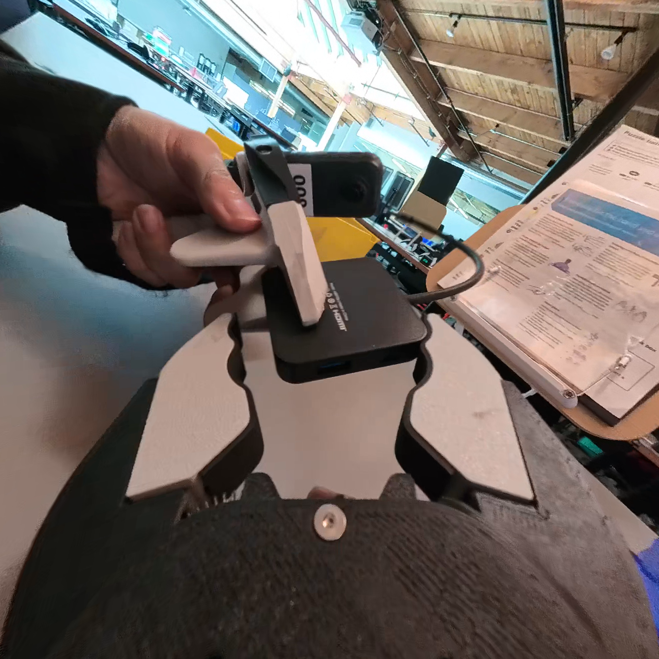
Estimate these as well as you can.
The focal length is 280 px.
The spot at x=125, y=125 is at a depth of 137 millimeters.
The blue port at x=333, y=367 is at a depth of 104 millimeters.
The printed sheet at x=570, y=278 is at a depth of 405 millimeters.
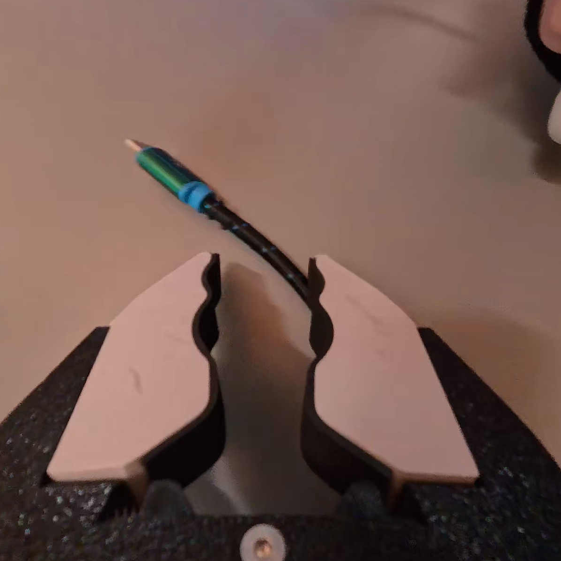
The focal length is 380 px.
The grey table at x=60, y=60 is at a depth of 180 millimeters.
The spot at x=26, y=449 is at a depth of 62 millimeters.
The spot at x=226, y=79 is at a depth of 174 millimeters.
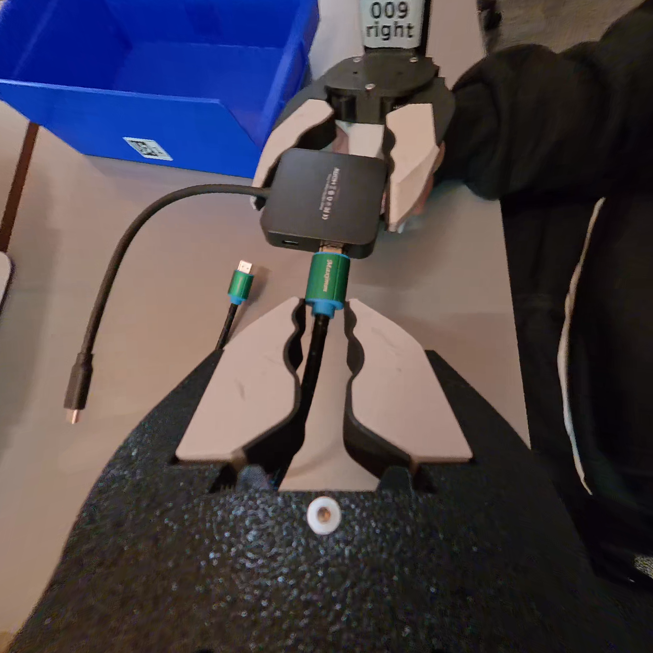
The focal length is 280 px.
The spot at x=39, y=287 is at a depth of 331 millimeters.
The switch at x=323, y=201 is at a depth of 143 millimeters.
The spot at x=235, y=7 is at a depth of 323 millimeters.
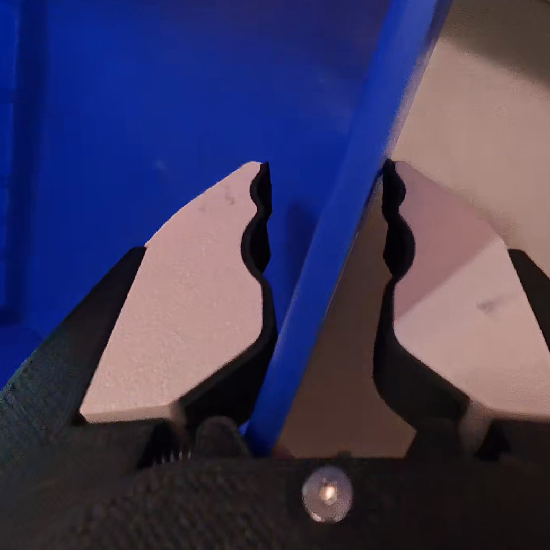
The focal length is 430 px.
The spot at x=284, y=439 is at a depth of 404 millimeters.
The spot at x=513, y=166 is at a depth of 304 millimeters.
The spot at x=270, y=128 is at a depth of 159 millimeters.
